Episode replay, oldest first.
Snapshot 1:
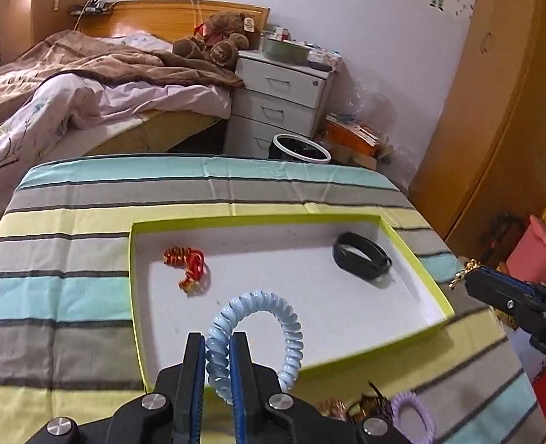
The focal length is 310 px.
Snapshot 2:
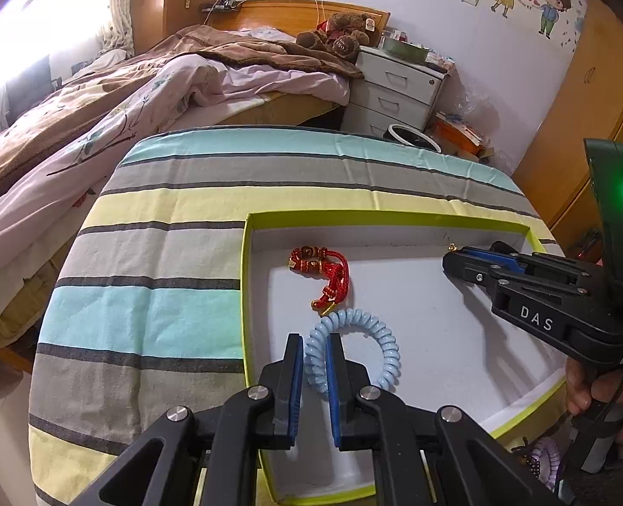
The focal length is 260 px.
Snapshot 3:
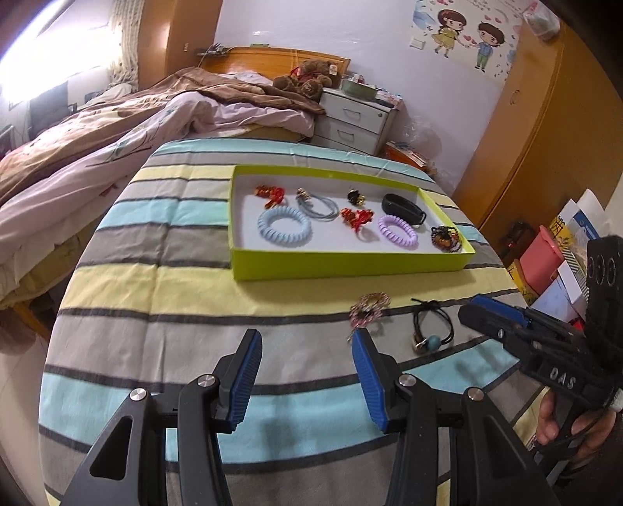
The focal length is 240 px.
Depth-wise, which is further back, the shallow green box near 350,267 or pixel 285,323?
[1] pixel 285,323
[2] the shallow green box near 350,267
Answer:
[2] the shallow green box near 350,267
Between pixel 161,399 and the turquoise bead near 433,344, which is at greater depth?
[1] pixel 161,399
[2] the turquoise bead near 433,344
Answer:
[2] the turquoise bead near 433,344
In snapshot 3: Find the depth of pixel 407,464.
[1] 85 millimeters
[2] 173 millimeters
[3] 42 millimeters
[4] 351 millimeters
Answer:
[3] 42 millimeters
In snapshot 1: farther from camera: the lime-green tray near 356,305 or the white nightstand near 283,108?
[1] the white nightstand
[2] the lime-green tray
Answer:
[1] the white nightstand
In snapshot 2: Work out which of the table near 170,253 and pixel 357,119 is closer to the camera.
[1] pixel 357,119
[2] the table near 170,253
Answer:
[2] the table near 170,253
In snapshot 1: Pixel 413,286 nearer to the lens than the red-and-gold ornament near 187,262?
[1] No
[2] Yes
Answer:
[1] No
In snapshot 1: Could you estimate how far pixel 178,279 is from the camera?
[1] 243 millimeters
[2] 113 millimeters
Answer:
[1] 243 millimeters
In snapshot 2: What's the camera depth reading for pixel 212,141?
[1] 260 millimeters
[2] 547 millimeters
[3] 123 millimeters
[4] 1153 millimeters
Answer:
[1] 260 millimeters
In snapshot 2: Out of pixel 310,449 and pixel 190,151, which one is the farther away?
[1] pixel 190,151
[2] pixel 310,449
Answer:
[1] pixel 190,151
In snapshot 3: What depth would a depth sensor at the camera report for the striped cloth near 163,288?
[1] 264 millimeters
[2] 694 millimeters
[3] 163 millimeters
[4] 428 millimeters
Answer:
[3] 163 millimeters
